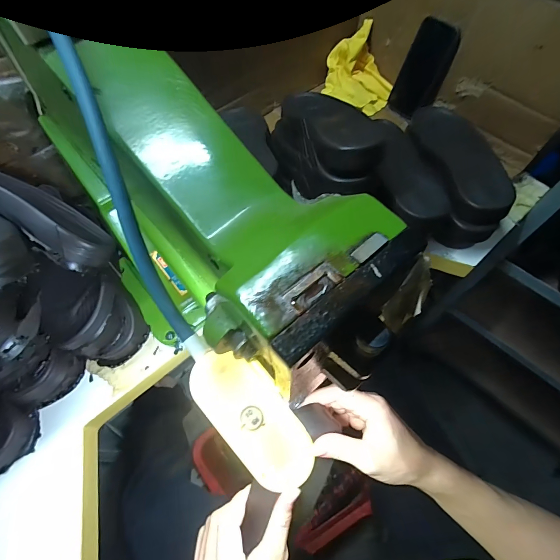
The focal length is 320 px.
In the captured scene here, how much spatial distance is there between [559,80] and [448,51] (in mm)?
194

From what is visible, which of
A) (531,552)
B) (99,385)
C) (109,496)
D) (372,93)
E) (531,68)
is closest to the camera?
(531,552)

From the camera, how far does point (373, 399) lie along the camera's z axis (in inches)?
11.84

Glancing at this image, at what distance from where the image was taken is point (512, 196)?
46.3 centimetres

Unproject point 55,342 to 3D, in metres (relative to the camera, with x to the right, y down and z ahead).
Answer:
(-0.282, 0.078, 0.398)

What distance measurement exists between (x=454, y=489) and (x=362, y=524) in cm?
58.8

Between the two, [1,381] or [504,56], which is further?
[504,56]

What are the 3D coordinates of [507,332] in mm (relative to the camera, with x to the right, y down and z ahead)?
(569, 132, 795)

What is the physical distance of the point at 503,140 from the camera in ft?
2.002

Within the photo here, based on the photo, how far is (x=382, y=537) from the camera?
0.719 m

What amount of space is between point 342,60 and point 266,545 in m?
0.852

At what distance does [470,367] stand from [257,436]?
1.116 meters

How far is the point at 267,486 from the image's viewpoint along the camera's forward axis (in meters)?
0.157

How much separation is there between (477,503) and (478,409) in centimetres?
82.7

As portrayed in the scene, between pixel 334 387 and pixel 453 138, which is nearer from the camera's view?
pixel 334 387

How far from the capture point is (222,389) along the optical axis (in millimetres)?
166

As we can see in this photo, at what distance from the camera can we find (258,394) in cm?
16.7

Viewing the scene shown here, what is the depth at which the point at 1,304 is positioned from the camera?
311 millimetres

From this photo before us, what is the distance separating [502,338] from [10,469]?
39.60 inches

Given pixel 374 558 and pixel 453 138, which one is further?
pixel 374 558

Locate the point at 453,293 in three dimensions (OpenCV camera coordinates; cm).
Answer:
(45.8, 3.6, 84.0)

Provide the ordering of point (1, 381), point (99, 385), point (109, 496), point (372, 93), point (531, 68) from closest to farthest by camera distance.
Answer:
point (1, 381) → point (99, 385) → point (531, 68) → point (372, 93) → point (109, 496)

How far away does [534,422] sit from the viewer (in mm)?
944
